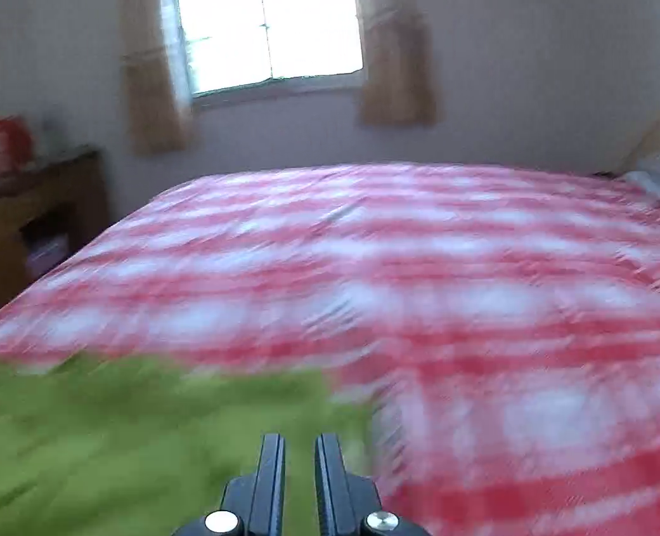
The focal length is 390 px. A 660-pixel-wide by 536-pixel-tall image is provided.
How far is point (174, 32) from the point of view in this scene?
1753mm

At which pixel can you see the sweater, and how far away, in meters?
[89, 453], 0.208 meters

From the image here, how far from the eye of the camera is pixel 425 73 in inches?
69.19

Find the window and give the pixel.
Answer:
(266, 16)

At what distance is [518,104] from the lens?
5.902 feet

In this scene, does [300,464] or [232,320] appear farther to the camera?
[232,320]

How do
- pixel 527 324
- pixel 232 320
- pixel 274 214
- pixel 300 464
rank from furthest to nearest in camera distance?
pixel 274 214, pixel 232 320, pixel 527 324, pixel 300 464

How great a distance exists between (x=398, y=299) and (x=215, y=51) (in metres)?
2.088

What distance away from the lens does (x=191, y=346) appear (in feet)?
1.142

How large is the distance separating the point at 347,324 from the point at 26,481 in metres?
0.296

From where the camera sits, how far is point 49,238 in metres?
1.659

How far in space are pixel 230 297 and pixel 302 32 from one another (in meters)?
1.959

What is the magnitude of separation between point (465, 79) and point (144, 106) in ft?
5.506

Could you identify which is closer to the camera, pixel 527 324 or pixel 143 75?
pixel 527 324

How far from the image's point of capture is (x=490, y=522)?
0.169 meters

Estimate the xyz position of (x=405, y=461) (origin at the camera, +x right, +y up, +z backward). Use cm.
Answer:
(4.6, -10.9, -20.3)

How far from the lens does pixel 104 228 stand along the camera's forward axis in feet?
6.715

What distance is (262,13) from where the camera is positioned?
1808 millimetres

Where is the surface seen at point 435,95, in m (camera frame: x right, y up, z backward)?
(0.554, 0.914, -1.845)
